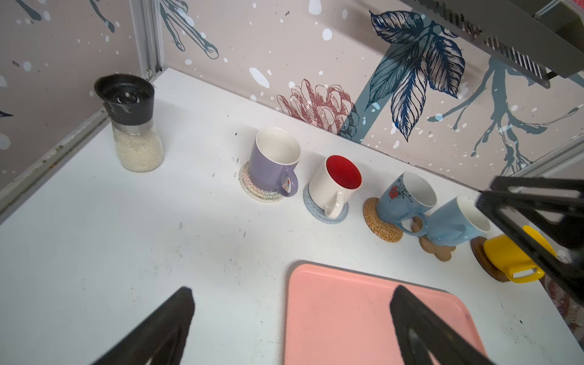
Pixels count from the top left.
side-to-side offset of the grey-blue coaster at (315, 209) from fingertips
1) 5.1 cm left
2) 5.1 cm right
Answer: 2
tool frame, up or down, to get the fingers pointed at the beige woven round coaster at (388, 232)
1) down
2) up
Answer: 1
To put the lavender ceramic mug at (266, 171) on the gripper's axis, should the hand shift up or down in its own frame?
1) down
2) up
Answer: 1
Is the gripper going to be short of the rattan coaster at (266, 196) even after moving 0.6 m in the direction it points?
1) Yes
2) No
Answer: 2
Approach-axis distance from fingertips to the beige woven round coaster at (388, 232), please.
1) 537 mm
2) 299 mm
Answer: 2
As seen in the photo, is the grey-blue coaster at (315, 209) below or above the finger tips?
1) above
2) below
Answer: 1
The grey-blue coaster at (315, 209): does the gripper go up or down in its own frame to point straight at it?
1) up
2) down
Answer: 2
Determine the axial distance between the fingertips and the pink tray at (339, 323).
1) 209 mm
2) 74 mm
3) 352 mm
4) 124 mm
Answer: 4
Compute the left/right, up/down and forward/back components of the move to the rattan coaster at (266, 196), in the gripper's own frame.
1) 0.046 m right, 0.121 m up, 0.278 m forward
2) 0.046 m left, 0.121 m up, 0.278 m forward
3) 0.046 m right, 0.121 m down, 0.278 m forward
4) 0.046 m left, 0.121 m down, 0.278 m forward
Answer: 4
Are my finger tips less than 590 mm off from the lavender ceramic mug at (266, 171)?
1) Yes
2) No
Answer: 1
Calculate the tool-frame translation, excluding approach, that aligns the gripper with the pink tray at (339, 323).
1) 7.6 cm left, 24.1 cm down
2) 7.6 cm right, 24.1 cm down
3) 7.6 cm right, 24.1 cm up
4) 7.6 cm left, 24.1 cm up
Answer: 2
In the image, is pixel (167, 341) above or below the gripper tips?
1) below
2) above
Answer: 1
